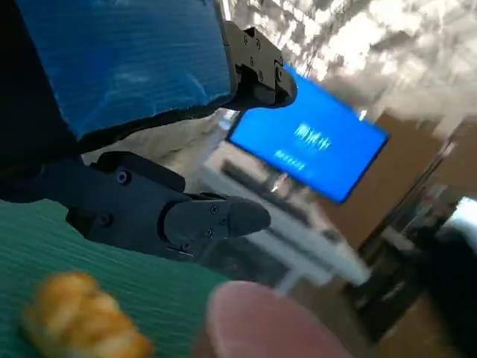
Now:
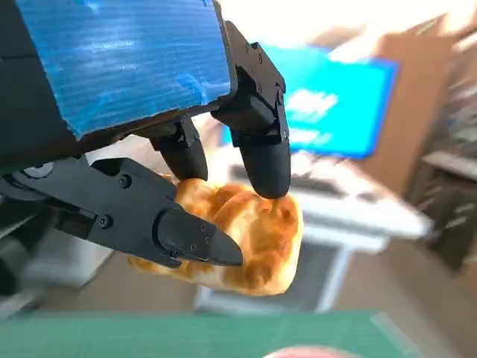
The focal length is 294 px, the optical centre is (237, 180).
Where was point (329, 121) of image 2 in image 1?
[319, 159]
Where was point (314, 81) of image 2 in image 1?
[320, 121]
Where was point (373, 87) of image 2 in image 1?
[364, 145]
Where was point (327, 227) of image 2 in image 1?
[286, 247]
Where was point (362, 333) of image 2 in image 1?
hidden
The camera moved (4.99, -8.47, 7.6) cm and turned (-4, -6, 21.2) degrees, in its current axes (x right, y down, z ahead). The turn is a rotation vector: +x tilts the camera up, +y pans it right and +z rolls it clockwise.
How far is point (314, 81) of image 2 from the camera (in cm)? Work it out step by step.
Same point in image 1: (320, 121)
Lens distortion: small
With the camera's turn undone = (320, 121) rotated by (4, 6, -21.2) degrees = (323, 64)
Disparity in y = 64 - 81 = -17 px
Pixels from centre = 64 - 180 = -116 px
Depth = (focal length * move down - pixels from centre * move ahead) / disparity = (294 * (-8.47) - (-116) * 7.6) / (-17) = (-2490.18 - (-881.6)) / (-17) = -1608.58 / (-17) = 94.6 cm
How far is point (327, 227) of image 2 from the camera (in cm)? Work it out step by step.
Same point in image 1: (286, 247)
Lens distortion: small
With the camera's turn undone = (286, 247) rotated by (4, 6, -21.2) degrees = (335, 199)
Disparity in y = 199 - 227 = -28 px
Pixels from centre = 199 - 180 = 19 px
Depth = (focal length * move down - pixels from centre * move ahead) / disparity = (294 * (-8.47) - 19 * 7.6) / (-28) = (-2490.18 - 144.4) / (-28) = -2634.58 / (-28) = 94.1 cm
